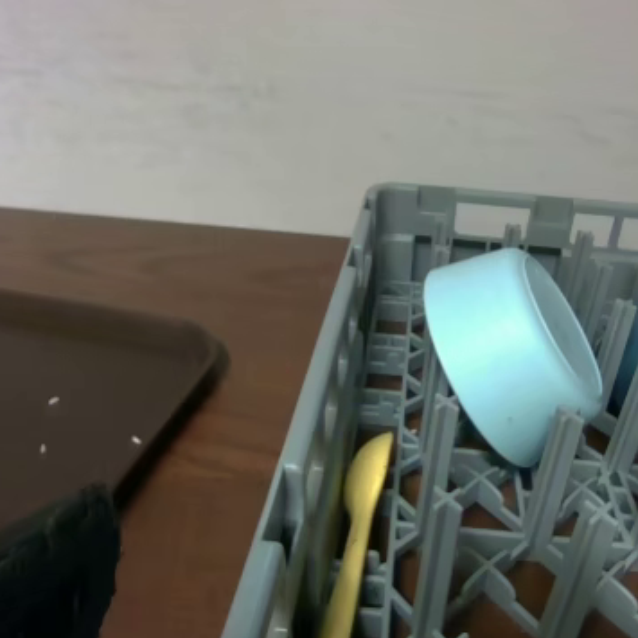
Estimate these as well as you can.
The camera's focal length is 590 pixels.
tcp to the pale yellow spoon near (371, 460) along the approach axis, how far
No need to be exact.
Approx. 7 inches.
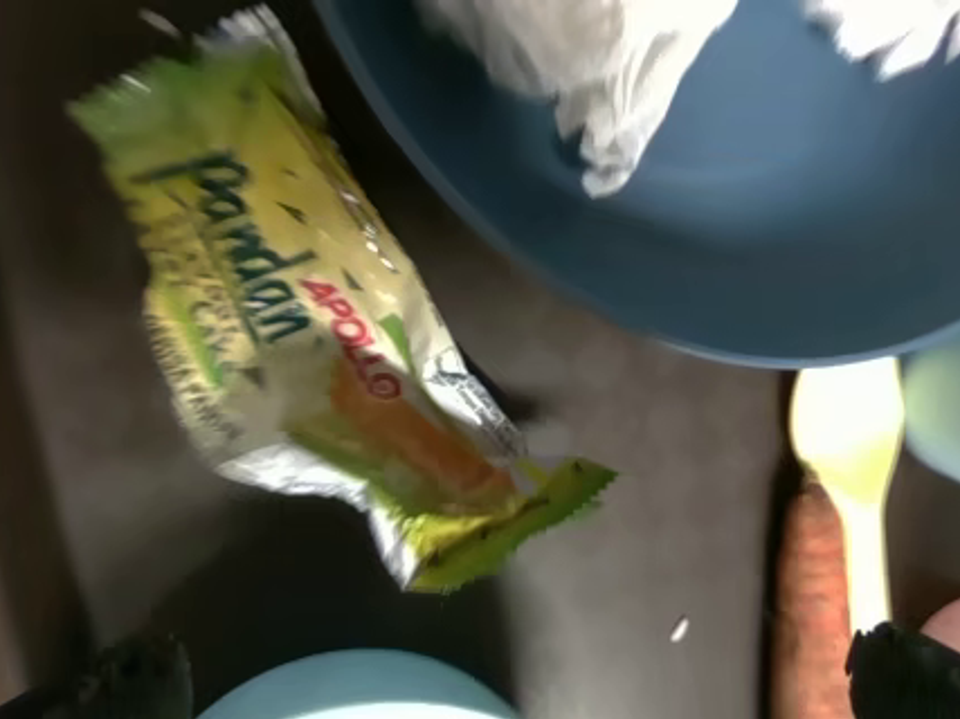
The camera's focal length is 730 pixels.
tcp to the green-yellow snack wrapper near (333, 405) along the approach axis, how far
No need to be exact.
Approx. 3 inches.
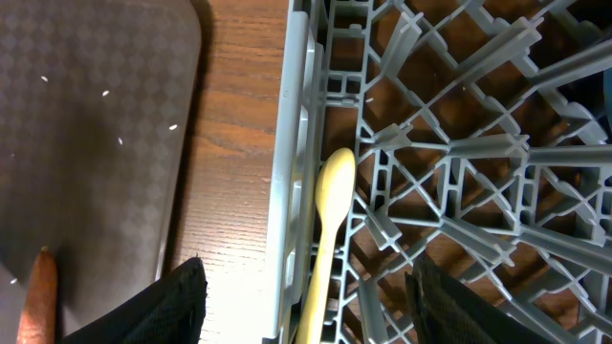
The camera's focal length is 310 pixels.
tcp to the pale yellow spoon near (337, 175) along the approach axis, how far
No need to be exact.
Approx. 5 inches.
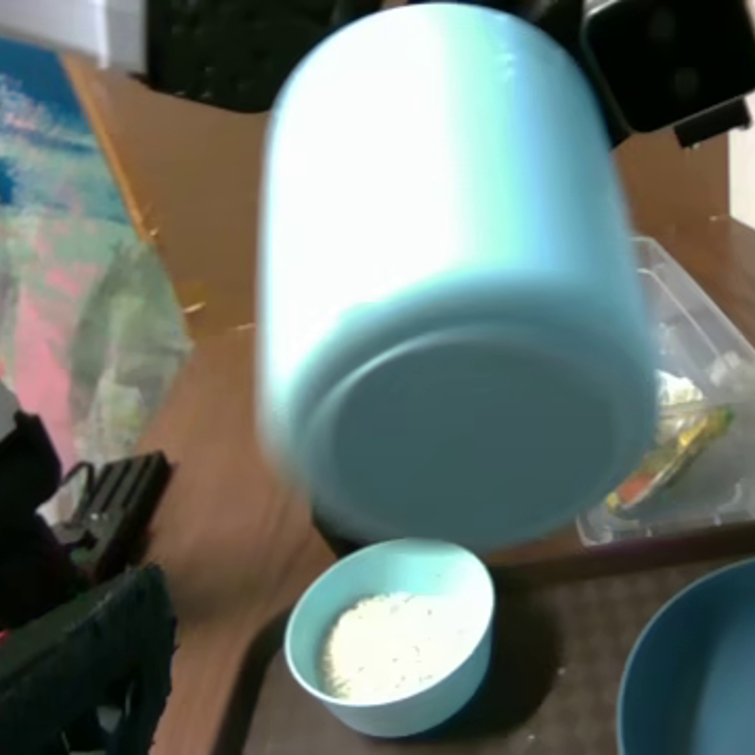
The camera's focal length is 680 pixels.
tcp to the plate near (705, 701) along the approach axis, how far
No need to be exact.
Approx. 7 inches.
